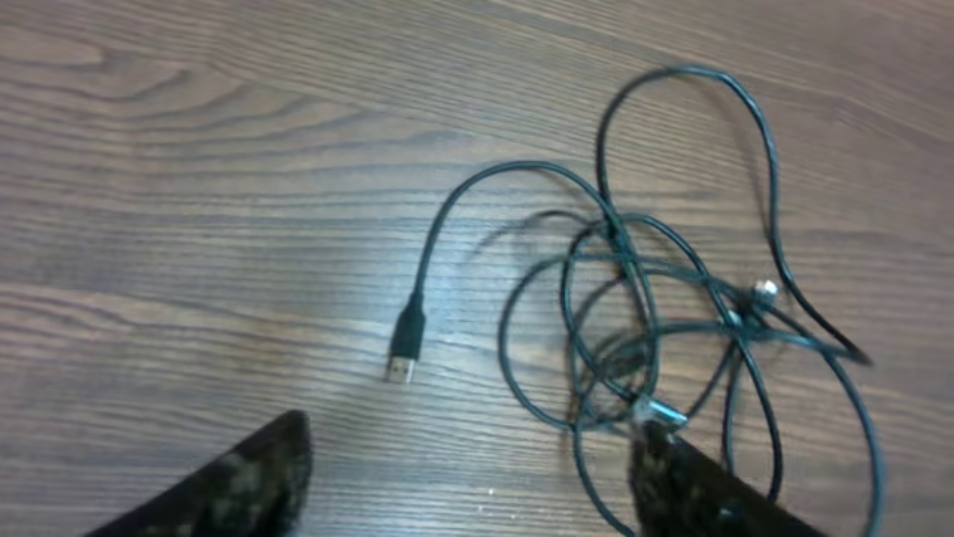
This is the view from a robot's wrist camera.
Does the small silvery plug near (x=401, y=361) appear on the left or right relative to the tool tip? left
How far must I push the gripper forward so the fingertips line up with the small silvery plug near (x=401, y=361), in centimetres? about 14.7 centimetres
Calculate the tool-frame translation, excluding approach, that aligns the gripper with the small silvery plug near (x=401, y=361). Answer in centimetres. left 4.2 centimetres, then down 9.1 centimetres
